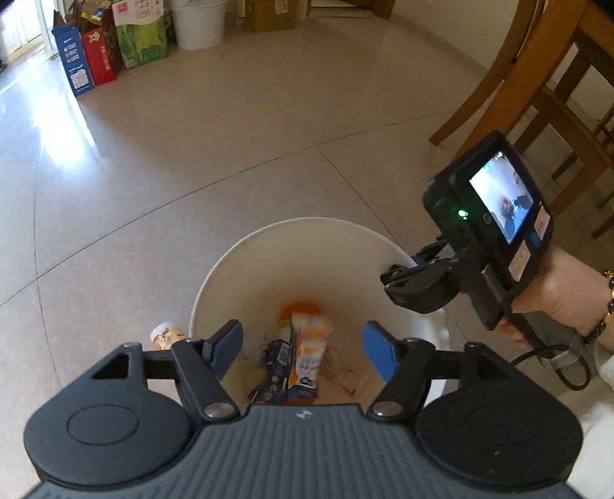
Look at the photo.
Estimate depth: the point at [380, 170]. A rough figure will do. The point at [380, 170] has a depth from the camera of 71 cm.
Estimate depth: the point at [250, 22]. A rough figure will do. The point at [250, 22] has a depth from the camera of 102 cm.
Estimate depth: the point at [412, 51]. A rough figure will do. The point at [412, 51] has a depth from the camera of 125 cm.
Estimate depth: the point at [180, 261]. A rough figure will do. The point at [180, 261] has a depth from the camera of 52 cm.
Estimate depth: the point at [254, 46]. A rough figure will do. The point at [254, 46] has a depth from the camera of 96 cm.
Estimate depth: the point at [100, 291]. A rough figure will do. The point at [100, 291] has a depth from the camera of 46 cm.
